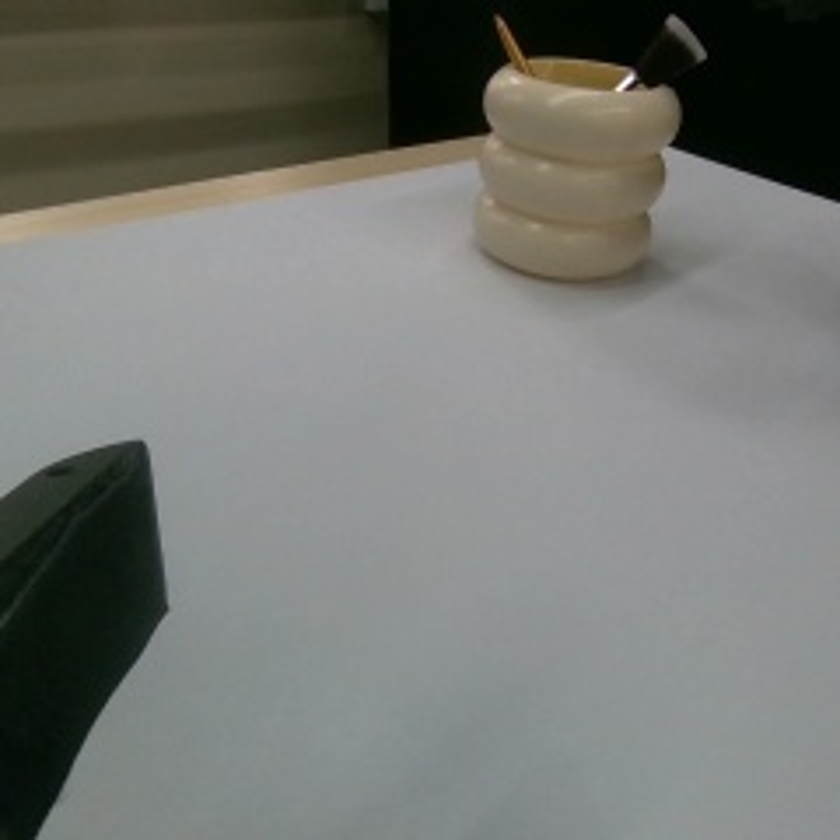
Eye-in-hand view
[INFO] width of the cream ringed holder cup seen at column 579, row 134 in scene: 0.096 m
